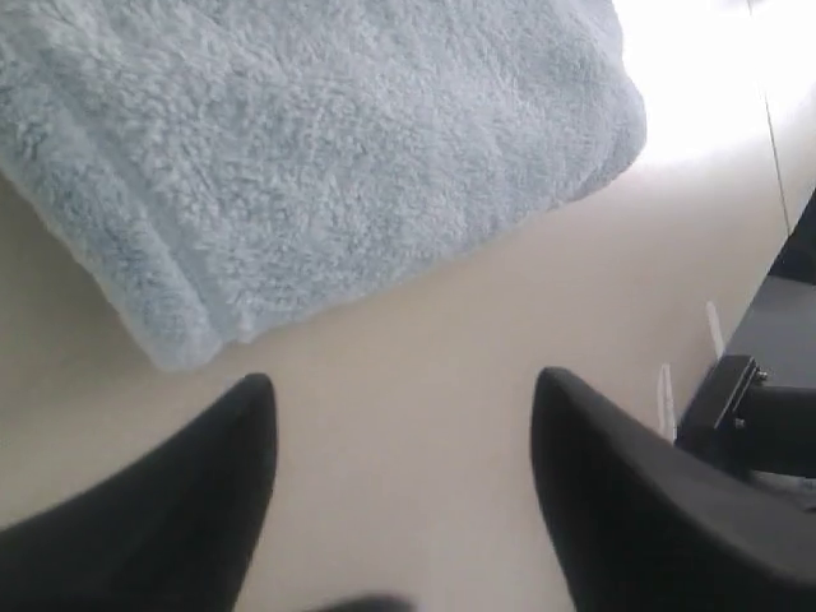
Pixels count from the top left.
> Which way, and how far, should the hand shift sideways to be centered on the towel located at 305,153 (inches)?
Left by 1.1in
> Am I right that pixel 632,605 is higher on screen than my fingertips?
No
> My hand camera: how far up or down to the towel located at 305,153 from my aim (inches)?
Up by 1.7in
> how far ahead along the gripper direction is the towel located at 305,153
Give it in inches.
2.6in
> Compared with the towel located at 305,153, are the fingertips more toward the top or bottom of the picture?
Bottom
